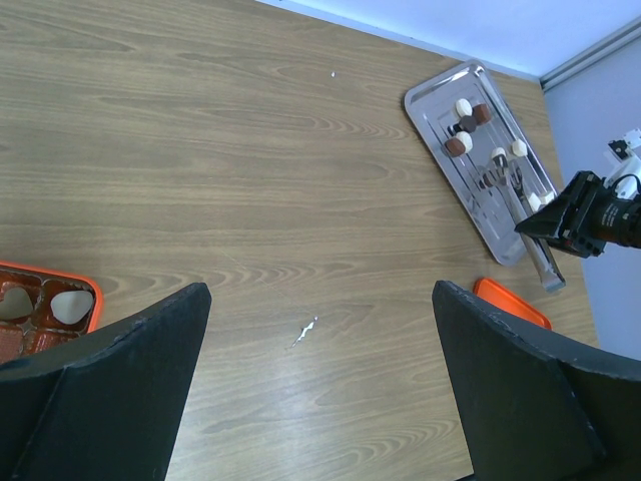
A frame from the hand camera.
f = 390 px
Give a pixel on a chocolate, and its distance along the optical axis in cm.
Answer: column 463, row 125, 71 centimeters
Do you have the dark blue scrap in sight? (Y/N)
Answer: N
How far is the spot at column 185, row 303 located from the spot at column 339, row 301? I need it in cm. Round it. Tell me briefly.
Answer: Straight line: 41 centimeters.
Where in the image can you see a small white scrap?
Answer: column 304, row 332
